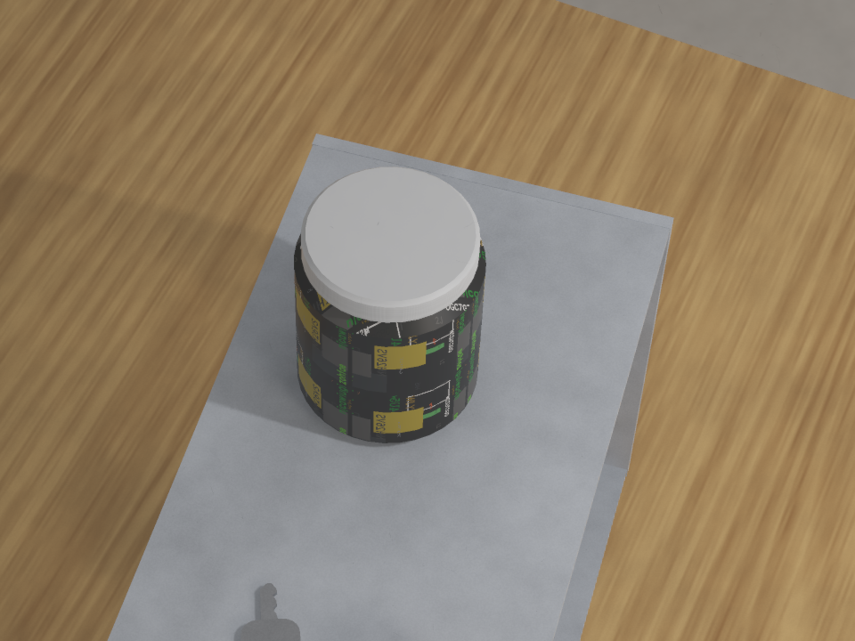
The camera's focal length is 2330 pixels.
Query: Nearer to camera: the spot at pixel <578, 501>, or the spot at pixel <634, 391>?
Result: The spot at pixel <578, 501>.
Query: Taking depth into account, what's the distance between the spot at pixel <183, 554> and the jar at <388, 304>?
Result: 15 cm.
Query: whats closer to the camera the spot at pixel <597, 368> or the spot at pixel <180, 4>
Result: The spot at pixel <597, 368>.
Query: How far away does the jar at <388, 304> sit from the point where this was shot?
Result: 101 cm.
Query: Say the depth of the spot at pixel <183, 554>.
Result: 106 cm.
